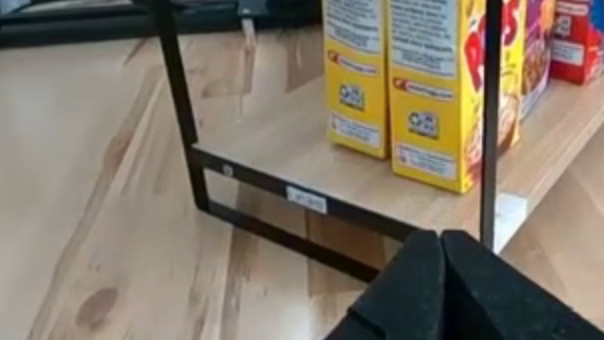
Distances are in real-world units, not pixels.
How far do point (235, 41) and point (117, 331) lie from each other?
16.57 inches

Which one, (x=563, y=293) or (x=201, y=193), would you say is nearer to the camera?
(x=563, y=293)

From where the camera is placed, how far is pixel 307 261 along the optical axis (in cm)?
36.6

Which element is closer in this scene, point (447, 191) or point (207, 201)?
point (447, 191)

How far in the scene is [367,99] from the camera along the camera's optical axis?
340mm

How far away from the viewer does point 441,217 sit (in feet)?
1.019

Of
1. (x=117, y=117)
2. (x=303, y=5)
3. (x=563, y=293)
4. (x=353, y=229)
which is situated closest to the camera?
(x=563, y=293)

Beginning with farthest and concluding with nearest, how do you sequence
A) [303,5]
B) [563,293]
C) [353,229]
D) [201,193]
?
[303,5] > [201,193] > [353,229] > [563,293]

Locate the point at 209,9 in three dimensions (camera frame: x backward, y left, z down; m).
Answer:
(-0.728, 0.100, -0.178)

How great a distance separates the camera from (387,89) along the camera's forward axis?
1.079 ft

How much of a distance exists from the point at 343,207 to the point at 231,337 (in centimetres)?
8.3

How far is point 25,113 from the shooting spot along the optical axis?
58.1 cm

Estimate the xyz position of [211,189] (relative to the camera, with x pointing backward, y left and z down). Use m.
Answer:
(-0.439, 0.058, 0.012)

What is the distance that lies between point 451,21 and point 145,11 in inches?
21.43

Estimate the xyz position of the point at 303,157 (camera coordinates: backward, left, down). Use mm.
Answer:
(-376, -2, -8)

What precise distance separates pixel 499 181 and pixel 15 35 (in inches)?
23.51

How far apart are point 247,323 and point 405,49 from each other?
0.155m

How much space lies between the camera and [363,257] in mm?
360

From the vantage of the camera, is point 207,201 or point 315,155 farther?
point 207,201

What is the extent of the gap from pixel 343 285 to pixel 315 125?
110mm

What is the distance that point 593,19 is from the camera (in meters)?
0.398

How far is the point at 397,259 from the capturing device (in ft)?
0.305

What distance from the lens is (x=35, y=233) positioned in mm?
421
